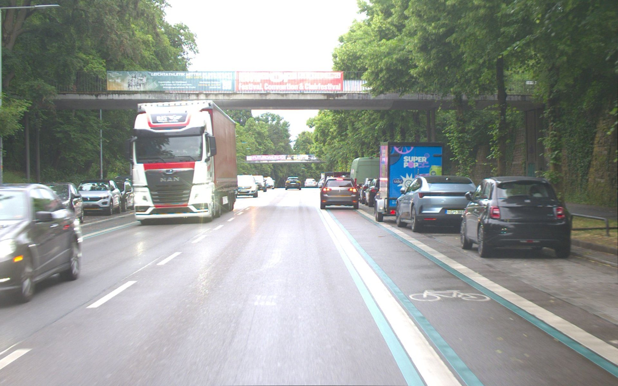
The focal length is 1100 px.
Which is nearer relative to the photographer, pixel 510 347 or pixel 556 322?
pixel 510 347

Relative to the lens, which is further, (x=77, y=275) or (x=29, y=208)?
(x=77, y=275)

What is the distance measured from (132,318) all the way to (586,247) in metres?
13.2

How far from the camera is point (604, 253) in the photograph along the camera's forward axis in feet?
68.1

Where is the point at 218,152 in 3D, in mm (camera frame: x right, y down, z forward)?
(-2921, -1174, 36204)

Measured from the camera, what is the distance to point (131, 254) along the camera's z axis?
69.0 ft

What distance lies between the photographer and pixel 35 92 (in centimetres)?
5016

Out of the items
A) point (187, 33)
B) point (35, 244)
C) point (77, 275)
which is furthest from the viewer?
point (187, 33)

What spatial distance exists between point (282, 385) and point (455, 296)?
643cm

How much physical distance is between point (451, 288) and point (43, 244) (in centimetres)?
555

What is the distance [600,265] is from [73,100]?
36.9 meters

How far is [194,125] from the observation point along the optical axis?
36.2 meters

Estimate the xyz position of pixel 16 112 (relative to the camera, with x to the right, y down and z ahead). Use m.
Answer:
(-10.58, -2.78, 40.16)

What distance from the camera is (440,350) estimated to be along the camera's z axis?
967 cm

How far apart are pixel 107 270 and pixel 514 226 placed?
24.4 ft

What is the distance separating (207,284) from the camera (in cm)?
1541

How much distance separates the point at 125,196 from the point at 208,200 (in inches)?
535

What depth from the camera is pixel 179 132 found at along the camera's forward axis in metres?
36.1

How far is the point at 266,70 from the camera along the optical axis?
169ft

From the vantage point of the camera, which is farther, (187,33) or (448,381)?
(187,33)

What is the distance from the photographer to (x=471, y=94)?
45.5 meters

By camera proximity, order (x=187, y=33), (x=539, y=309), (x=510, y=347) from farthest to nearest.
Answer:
(x=187, y=33)
(x=539, y=309)
(x=510, y=347)

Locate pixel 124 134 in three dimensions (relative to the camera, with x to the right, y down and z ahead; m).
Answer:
(-12.34, -3.66, 74.63)
